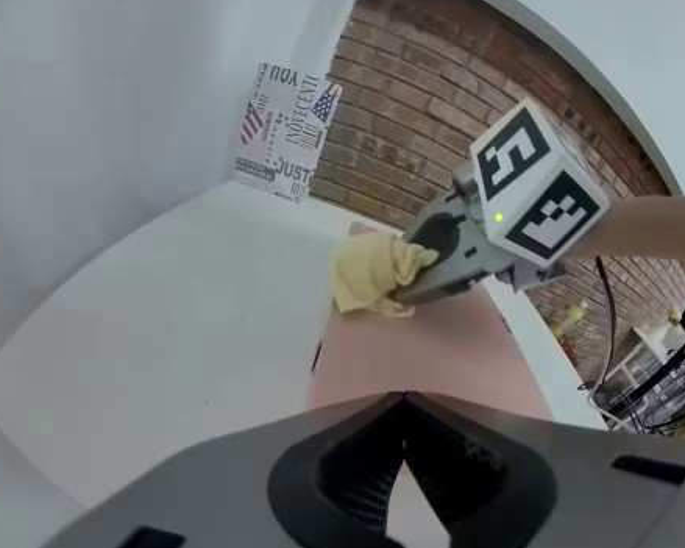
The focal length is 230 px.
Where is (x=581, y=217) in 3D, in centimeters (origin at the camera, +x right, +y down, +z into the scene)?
(14.0, -3.6, 9.5)

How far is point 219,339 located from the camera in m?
0.22

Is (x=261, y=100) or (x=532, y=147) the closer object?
(x=532, y=147)

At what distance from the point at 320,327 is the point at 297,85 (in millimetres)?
444

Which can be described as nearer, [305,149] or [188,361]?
[188,361]

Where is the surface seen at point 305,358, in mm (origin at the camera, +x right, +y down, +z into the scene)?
(-39, 83, 232)

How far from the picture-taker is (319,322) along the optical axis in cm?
27.5

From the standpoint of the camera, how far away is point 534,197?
0.09 m

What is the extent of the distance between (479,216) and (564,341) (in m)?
1.28

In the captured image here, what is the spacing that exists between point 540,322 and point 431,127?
619 mm

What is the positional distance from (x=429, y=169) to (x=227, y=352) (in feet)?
2.31

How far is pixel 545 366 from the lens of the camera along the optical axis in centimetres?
29.9

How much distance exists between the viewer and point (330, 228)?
47.1 cm

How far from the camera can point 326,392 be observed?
0.15 meters

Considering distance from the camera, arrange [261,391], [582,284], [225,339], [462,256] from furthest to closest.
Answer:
[582,284] → [225,339] → [261,391] → [462,256]

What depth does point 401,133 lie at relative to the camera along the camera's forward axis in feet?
2.04

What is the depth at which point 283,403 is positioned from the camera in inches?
7.47

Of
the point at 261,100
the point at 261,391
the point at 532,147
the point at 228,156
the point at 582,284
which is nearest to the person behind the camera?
the point at 532,147

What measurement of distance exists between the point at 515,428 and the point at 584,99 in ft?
3.32

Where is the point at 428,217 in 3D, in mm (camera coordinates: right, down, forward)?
(83, -57, 219)

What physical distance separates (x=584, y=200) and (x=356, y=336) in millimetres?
187

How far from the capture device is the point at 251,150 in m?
0.48

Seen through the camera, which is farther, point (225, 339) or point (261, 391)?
point (225, 339)
